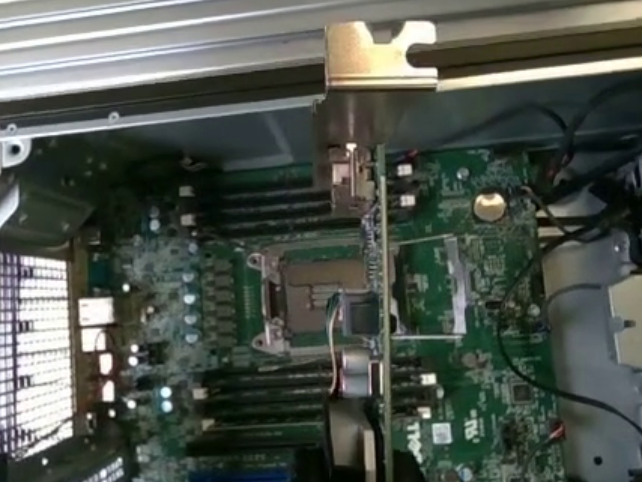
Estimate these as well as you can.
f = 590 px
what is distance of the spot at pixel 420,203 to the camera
about 400 millimetres
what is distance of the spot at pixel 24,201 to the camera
about 291 millimetres
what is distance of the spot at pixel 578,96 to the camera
about 291 millimetres
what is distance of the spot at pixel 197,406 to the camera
about 398 millimetres
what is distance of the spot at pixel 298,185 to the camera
about 407 millimetres
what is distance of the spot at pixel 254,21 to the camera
about 442 millimetres
